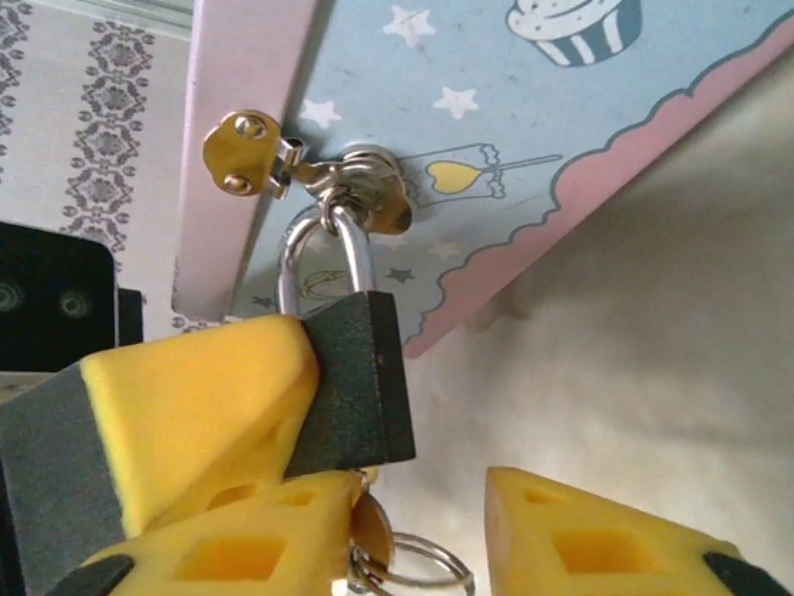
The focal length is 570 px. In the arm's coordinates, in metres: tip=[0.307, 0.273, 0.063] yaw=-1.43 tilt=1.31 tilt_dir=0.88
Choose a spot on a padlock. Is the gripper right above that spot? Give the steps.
Padlock: at (356, 426)
Going straight down, the gripper lands at: (667, 490)
Error right in the picture ≈ 0.004 m
Error up in the picture ≈ 0.011 m
Picture right, in the arm's axes = (cos(yaw), sin(yaw)) = (cos(-1.43), sin(-1.43)) = (0.140, -0.990)
Picture up, in the arm's axes = (-sin(yaw), cos(yaw)) = (0.990, 0.140)
Move = error right · picture right + error up · picture up = 0.004 · (0.140, -0.990) + 0.011 · (0.990, 0.140) = (0.011, -0.002) m
Target = tip + move = (0.307, 0.273) + (0.011, -0.002) = (0.318, 0.271) m
Length of the move = √(0.011² + (-0.002)²) = 0.011 m
Lined up (within 0.02 m)? 0.011 < 0.02, so yes
